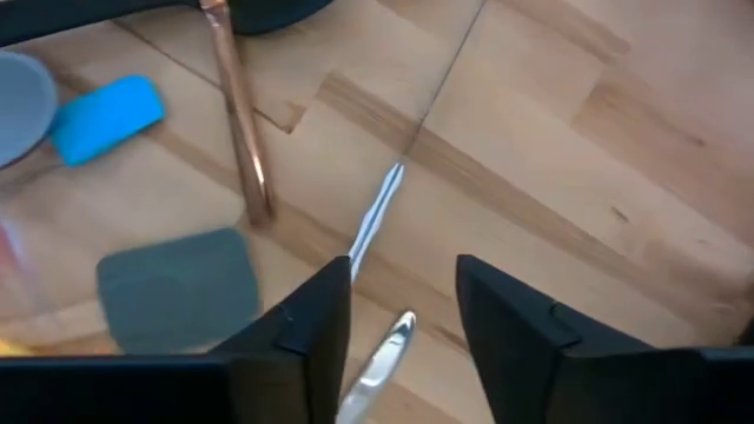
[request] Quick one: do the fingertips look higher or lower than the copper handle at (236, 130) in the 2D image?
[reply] lower
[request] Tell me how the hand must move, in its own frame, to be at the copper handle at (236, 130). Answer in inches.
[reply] 3.4 inches to the left; 0.9 inches up; 4.6 inches forward
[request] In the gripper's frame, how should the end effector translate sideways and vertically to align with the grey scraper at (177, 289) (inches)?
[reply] 4.6 inches to the left; 2.2 inches down
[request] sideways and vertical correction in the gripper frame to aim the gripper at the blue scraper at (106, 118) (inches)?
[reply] 6.2 inches to the left; 1.2 inches up
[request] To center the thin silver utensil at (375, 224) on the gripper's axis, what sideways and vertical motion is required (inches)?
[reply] 0.4 inches to the left; 1.1 inches down
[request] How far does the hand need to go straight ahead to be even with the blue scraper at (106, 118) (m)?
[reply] 0.115 meters
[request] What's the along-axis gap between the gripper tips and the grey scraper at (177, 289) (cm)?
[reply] 8.3 centimeters
